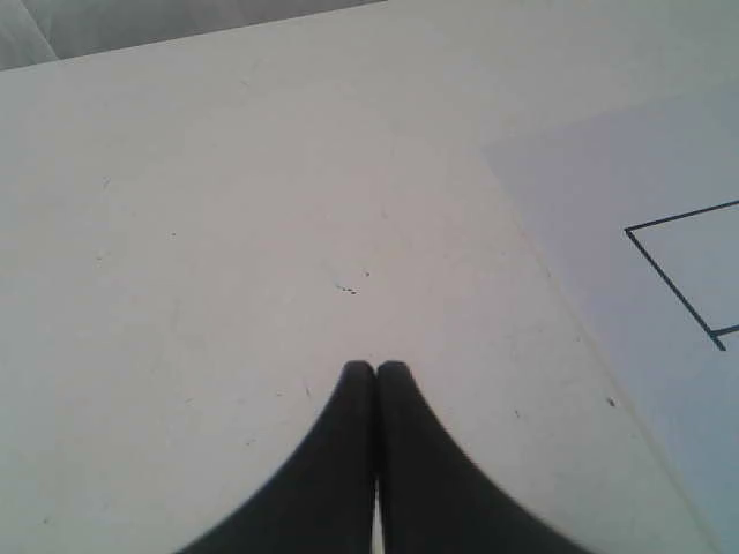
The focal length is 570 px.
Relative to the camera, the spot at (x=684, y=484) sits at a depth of twenty-two centimetres.
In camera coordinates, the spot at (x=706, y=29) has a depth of forty-nine centimetres.
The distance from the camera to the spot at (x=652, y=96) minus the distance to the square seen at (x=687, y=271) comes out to thirteen centimetres.
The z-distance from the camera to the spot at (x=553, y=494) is twenty-three centimetres.
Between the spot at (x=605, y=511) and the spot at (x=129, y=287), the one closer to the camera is the spot at (x=605, y=511).
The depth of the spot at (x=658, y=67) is forty-five centimetres.
